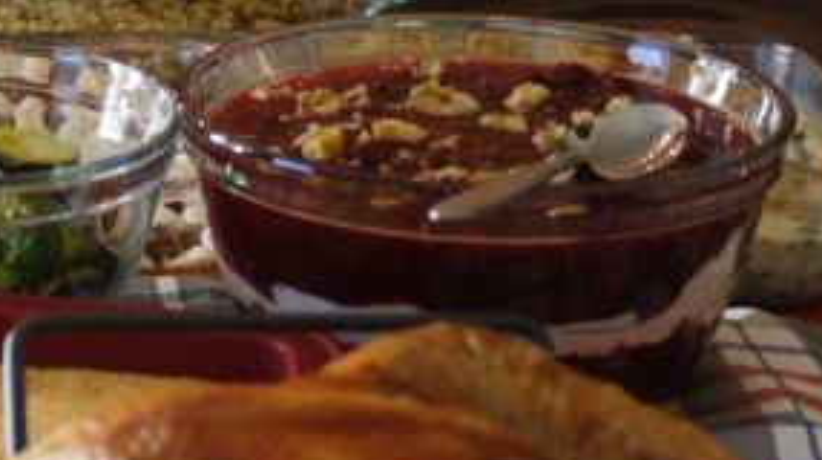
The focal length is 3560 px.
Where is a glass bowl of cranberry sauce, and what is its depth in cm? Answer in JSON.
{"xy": [464, 122], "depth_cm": 137.8}
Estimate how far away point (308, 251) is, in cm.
130.2
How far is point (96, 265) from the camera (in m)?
1.359
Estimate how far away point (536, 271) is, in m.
1.277
